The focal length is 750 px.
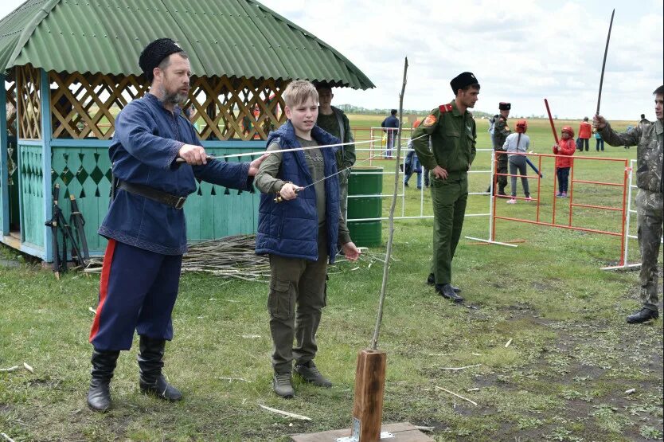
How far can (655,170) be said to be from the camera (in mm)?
6332

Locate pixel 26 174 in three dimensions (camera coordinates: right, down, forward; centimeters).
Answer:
(-347, -53, 857)

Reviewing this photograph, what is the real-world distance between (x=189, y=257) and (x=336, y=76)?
285cm

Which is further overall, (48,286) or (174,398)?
(48,286)

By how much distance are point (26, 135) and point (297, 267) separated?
5555mm

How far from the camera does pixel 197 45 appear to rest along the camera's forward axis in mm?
8531

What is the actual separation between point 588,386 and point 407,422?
158 cm

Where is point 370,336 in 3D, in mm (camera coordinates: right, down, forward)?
(305, 911, 5945)

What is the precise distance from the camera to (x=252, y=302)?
22.6ft

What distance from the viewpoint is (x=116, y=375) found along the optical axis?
471cm

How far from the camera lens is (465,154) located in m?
7.20

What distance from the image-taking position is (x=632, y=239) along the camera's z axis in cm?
1179

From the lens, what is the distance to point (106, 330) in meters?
3.97

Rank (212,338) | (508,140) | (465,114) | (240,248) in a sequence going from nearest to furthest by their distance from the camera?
(212,338) → (465,114) → (240,248) → (508,140)

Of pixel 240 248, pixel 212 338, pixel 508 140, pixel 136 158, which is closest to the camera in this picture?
pixel 136 158

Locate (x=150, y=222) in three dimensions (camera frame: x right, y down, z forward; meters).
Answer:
(-0.96, 0.01, 3.97)

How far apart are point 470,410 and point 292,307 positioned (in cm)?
121

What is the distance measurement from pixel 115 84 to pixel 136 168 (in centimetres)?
466

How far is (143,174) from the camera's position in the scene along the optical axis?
154 inches

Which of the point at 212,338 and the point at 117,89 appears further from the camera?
the point at 117,89

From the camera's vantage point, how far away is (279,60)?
8.96m

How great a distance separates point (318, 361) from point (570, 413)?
1696mm

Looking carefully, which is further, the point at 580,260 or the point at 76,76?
the point at 580,260
